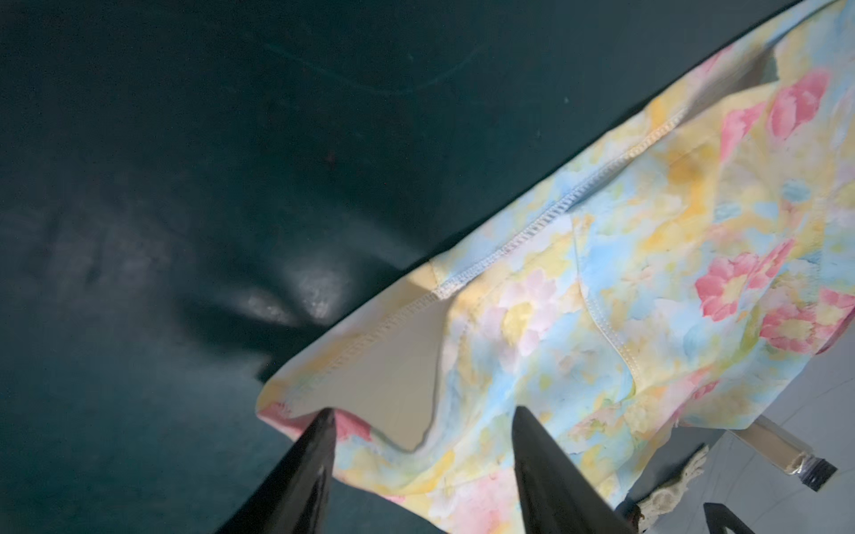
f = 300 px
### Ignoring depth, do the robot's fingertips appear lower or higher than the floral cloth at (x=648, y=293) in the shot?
lower

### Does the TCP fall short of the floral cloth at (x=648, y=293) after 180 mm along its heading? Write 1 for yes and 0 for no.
0

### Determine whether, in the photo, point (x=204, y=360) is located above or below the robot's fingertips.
above

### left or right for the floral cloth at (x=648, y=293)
right

